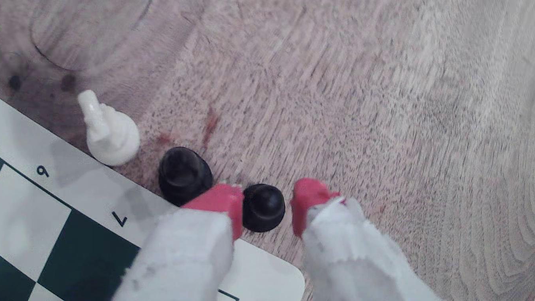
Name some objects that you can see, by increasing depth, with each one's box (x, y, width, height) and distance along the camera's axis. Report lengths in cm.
1. black chess piece: [158, 147, 55, 60], 15.7 cm
2. white chess piece: [78, 90, 62, 76], 17.0 cm

